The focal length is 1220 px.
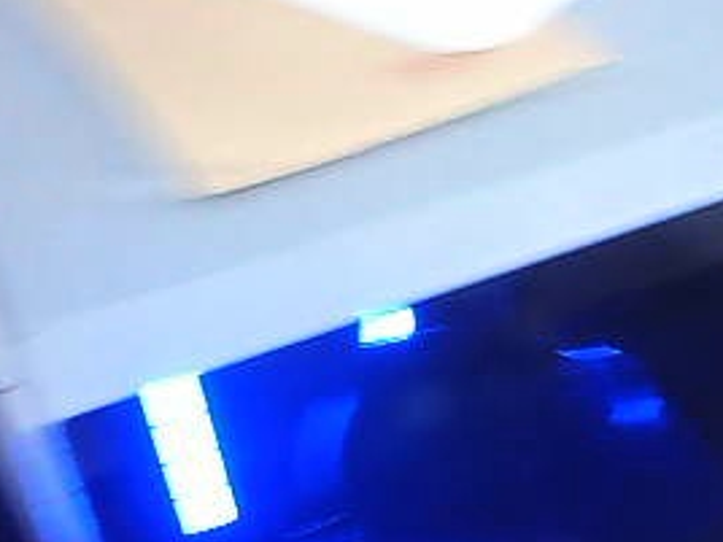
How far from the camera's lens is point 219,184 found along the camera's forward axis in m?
0.35

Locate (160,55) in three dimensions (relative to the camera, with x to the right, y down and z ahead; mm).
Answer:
(-62, -67, 397)

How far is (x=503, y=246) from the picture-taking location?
1.080ft

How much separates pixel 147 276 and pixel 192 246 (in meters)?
0.01

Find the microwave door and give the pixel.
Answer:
(538, 478)

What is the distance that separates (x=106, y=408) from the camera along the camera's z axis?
0.30 metres

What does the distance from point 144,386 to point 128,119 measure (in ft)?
0.34

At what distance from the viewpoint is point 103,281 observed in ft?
1.06

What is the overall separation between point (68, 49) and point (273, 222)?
10.6cm

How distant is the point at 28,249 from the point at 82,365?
46 mm

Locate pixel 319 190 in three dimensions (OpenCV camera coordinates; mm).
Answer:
(-11, -23, 347)

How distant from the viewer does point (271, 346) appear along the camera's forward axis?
30.7 centimetres

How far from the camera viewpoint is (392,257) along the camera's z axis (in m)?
0.33

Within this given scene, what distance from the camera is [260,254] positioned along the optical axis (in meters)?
0.33

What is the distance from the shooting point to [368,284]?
320 millimetres
